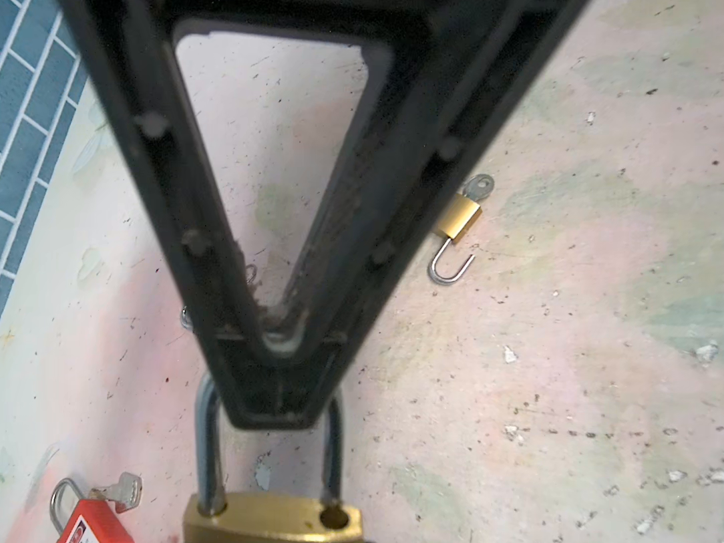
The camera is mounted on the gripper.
### Roughly how far is the spot at <264, 314> from the curved steel shackle @ <210, 457> in the actual scene? Roughly is fine. Answer in a sentence.
A straight line from the spot at <264, 314> to the curved steel shackle @ <210, 457> would be 3 cm long.

### What depth would a depth sensor at the camera report for the curved steel shackle @ <210, 457>? Roughly is fine. Answer in a sentence.
From the viewpoint of this photo, the curved steel shackle @ <210, 457> is 8 cm away.

### What is the direct line distance between the spot at <361, 322> and the spot at <312, 538>? Roughly is fine. Answer in a sentence.
Taking depth into account, the spot at <361, 322> and the spot at <312, 538> are 4 cm apart.

### Which is the more faraway one, the spot at <59, 220> or the spot at <312, 538>? Answer in a sentence.
Checking the spot at <59, 220> against the spot at <312, 538>, the farther from the camera turns out to be the spot at <59, 220>.

### How much more distant from the viewpoint is the spot at <648, 71> than the spot at <317, 356>? Roughly is fine. Answer in a sentence.
The range offset of the spot at <648, 71> beyond the spot at <317, 356> is 17 cm.

